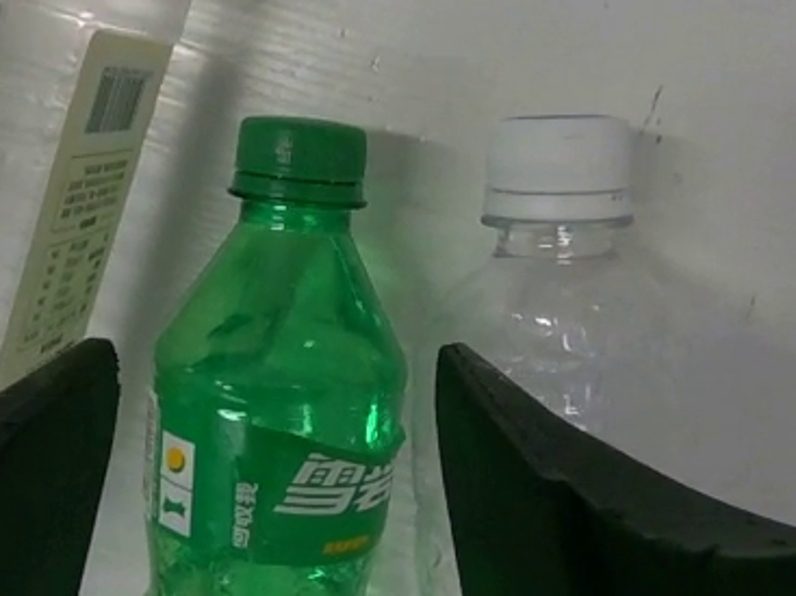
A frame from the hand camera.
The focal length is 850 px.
[request] Which half of a non-mirrored copy of this photo contains the green bottle at (276, 497), left or right?
[reply] Left
[request] If the camera pans left, does the green bottle at (276, 497) leave the frame earlier or later than whatever is at the centre right now?
[reply] Later
